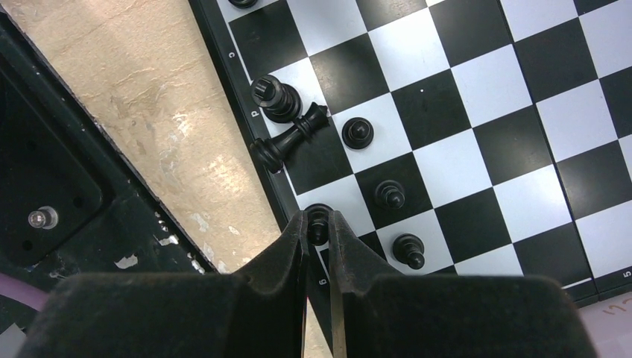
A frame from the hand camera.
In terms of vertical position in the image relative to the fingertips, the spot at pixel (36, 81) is further up.
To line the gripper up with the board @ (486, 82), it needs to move 8.3cm right.
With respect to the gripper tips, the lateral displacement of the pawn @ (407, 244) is 4.4cm right.
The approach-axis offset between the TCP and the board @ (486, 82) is 5.7cm.
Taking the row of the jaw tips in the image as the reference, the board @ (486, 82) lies above it.
